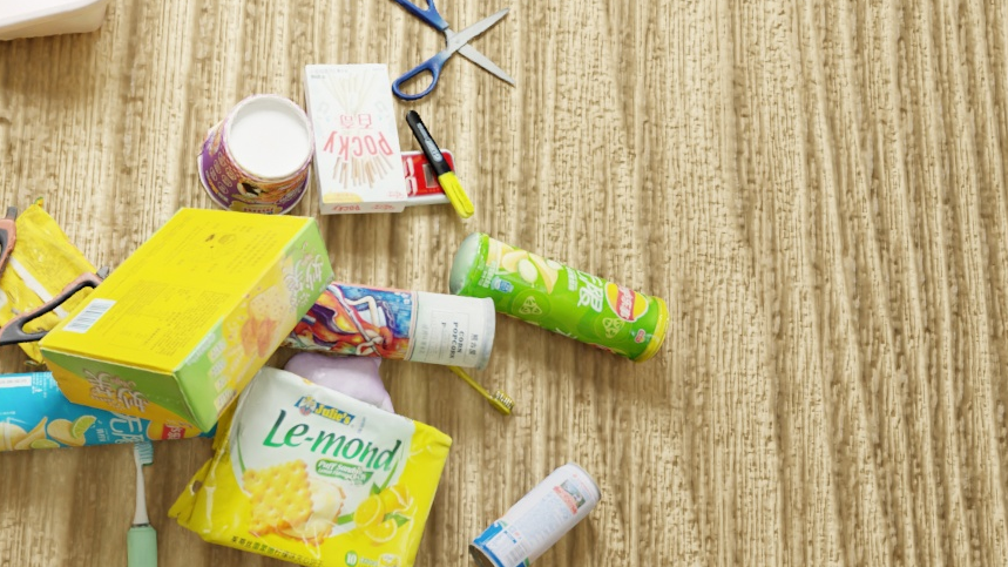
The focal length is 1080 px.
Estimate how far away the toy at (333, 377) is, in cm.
103.4
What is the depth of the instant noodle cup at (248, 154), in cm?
101.9
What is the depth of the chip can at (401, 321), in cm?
102.3
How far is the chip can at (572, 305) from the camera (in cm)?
108.7
